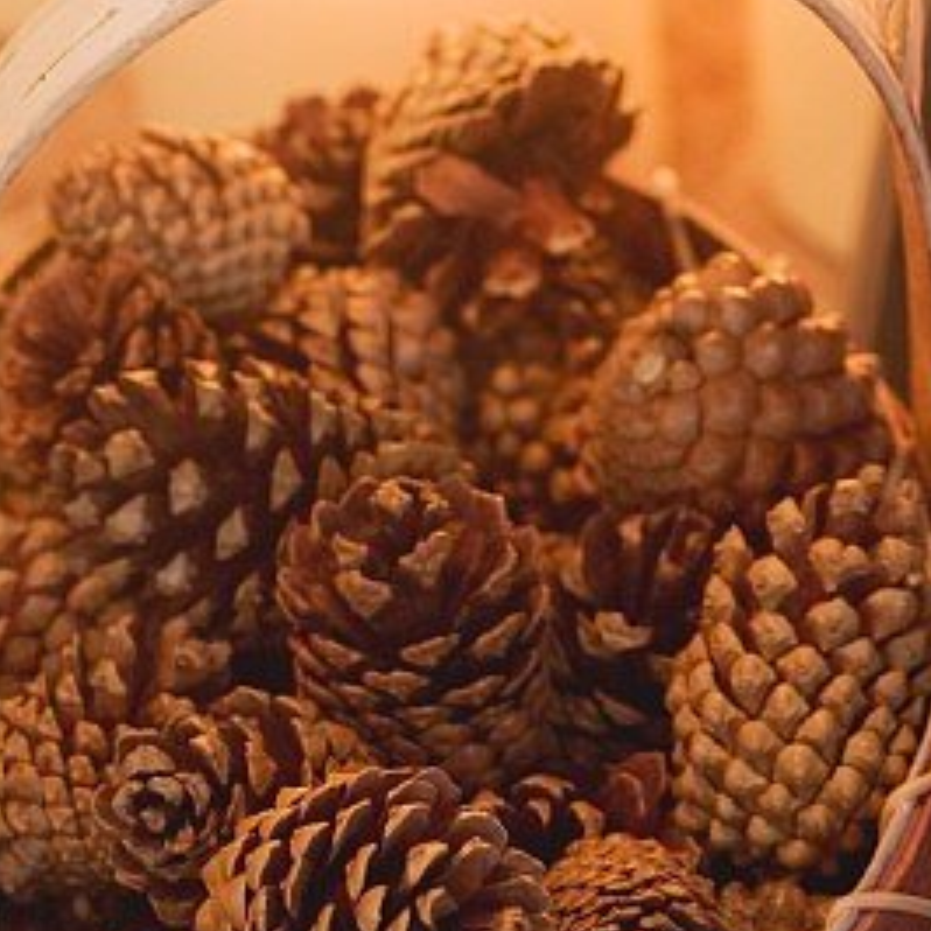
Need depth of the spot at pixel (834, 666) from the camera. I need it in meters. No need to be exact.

0.90 meters

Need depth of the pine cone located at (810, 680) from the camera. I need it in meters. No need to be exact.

0.90 meters

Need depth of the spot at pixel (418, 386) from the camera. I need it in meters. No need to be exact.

0.97 meters

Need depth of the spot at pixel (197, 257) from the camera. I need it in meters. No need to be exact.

0.97 meters

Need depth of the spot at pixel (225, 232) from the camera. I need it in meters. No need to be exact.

0.97 meters

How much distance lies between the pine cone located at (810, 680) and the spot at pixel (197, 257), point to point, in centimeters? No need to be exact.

13 centimeters

